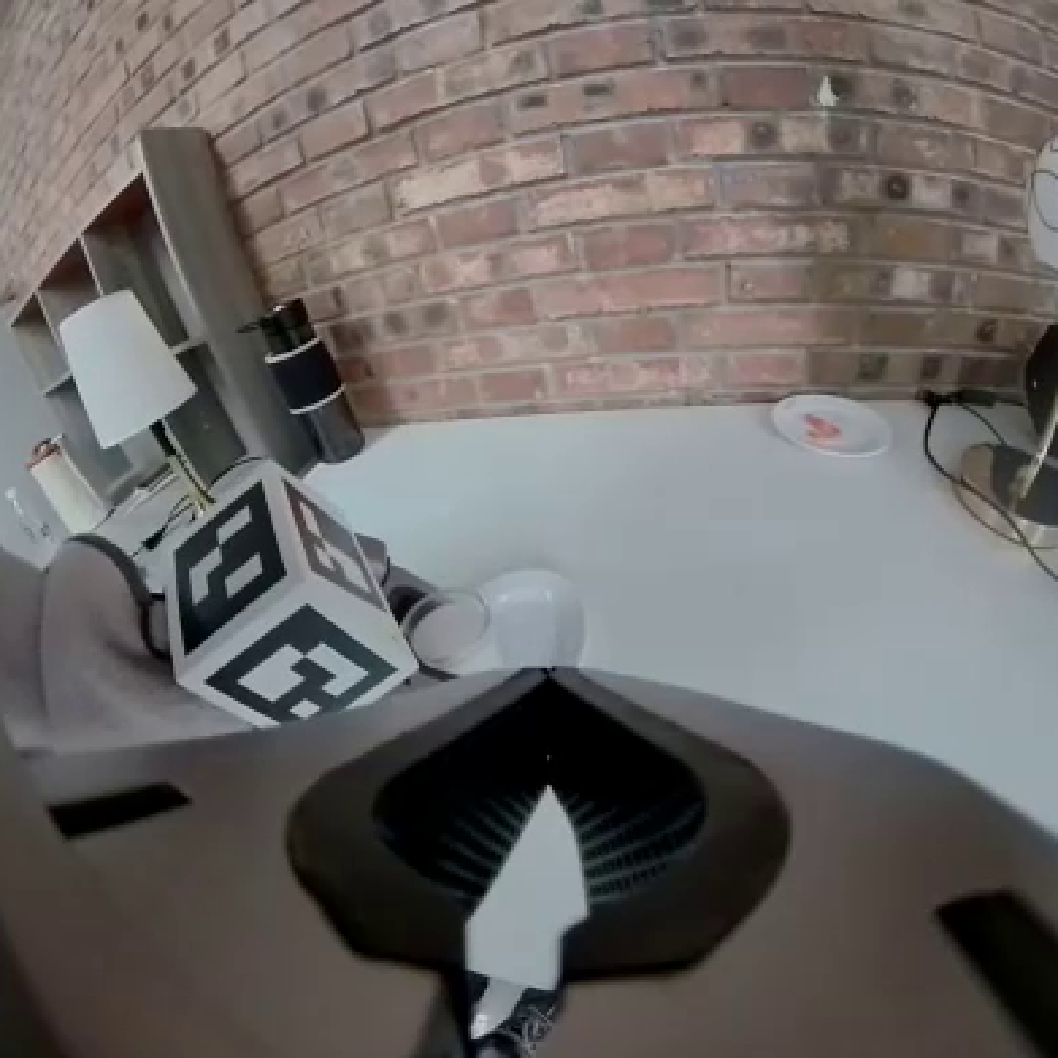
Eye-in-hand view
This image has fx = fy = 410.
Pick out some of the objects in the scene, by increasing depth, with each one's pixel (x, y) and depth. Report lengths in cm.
- white plate: [537, 615]; 32.8 cm
- white plate: [815, 423]; 46.8 cm
- black cylindrical bottle: [307, 374]; 52.5 cm

